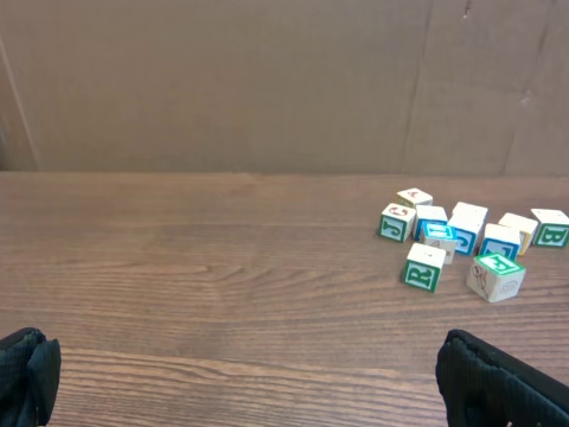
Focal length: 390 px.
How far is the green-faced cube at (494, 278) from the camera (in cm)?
34.0
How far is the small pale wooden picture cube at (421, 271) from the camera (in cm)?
36.3
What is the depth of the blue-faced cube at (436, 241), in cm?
37.8
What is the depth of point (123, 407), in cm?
27.1
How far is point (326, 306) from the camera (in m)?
0.348
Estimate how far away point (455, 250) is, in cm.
40.7
